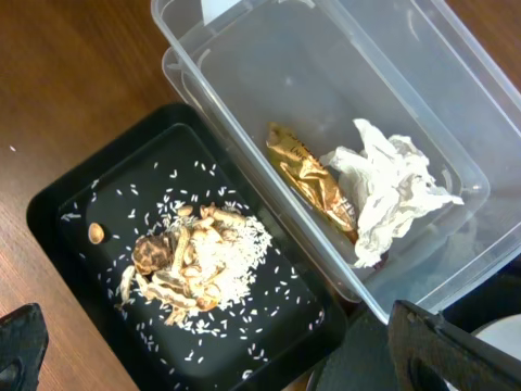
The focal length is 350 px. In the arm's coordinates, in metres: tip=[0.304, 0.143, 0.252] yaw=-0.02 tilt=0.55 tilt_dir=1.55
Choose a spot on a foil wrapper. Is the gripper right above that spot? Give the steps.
Foil wrapper: at (295, 163)
Spot straight below the gripper: (219, 255)
Gap right in the picture ~ 0.072 m
Gap up in the picture ~ 0.087 m
Picture right, in the arm's axes = (cos(yaw), sin(yaw)) = (cos(-0.02), sin(-0.02)) = (1.000, -0.020)
Picture up, in the arm's axes = (-sin(yaw), cos(yaw)) = (0.020, 1.000)
Move = gap right * picture right + gap up * picture up = 0.072 * (1.000, -0.020) + 0.087 * (0.020, 1.000) = (0.074, 0.086) m
New position = tip + move = (0.304, 0.143) + (0.074, 0.086) = (0.378, 0.229) m
Distance to move = sqrt(0.074**2 + 0.086**2) = 0.113 m
Lined up (within 0.02 m)? 0.113 >= 0.02, so no
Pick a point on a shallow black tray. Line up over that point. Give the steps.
Shallow black tray: at (169, 141)
Spot straight below the gripper: (219, 255)
Gap right in the picture ~ -0.051 m
Gap up in the picture ~ 0.114 m
Picture right, in the arm's axes = (cos(yaw), sin(yaw)) = (cos(-0.02), sin(-0.02)) = (1.000, -0.020)
Picture up, in the arm's axes = (-sin(yaw), cos(yaw)) = (0.020, 1.000)
Move = gap right * picture right + gap up * picture up = -0.051 * (1.000, -0.020) + 0.114 * (0.020, 1.000) = (-0.049, 0.115) m
New position = tip + move = (0.304, 0.143) + (-0.049, 0.115) = (0.255, 0.258) m
Distance to move = sqrt((-0.049)**2 + 0.115**2) = 0.125 m
Lined up to begin with (within 0.02 m)? 0.125 >= 0.02, so no
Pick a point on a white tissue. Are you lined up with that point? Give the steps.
White tissue: at (386, 180)
Spot straight below the gripper: (219, 255)
Gap right in the picture ~ 0.149 m
Gap up in the picture ~ 0.069 m
Picture right, in the arm's axes = (cos(yaw), sin(yaw)) = (cos(-0.02), sin(-0.02)) = (1.000, -0.020)
Picture up, in the arm's axes = (-sin(yaw), cos(yaw)) = (0.020, 1.000)
Move = gap right * picture right + gap up * picture up = 0.149 * (1.000, -0.020) + 0.069 * (0.020, 1.000) = (0.150, 0.066) m
New position = tip + move = (0.304, 0.143) + (0.150, 0.066) = (0.454, 0.209) m
Distance to move = sqrt(0.150**2 + 0.066**2) = 0.164 m
Lined up (within 0.02 m)? 0.164 >= 0.02, so no
